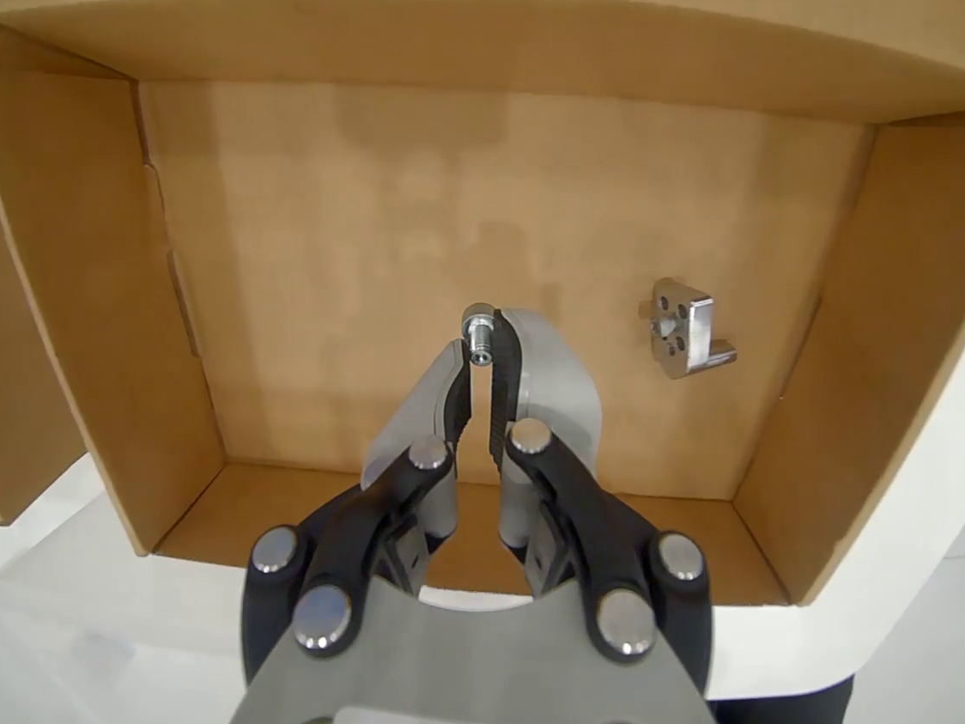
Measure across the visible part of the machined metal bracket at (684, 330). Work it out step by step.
Actual size ≈ 4.3 cm
Edge pixels: (661, 279), (702, 370)
Size in pixels = sqrt((702 - 661)^2 + (370 - 279)^2) = 100 px
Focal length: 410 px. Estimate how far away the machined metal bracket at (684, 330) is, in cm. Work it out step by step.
Depth = focal length * actual size / size in pixels = 410 * 4.3 / 100 = 17.6 cm
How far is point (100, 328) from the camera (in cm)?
15.0
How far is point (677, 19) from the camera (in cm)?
9.9
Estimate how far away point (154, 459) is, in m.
0.181
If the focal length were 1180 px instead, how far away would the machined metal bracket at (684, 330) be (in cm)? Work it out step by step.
Depth = focal length * actual size / size in pixels = 1180 * 4.3 / 100 = 50.7 cm
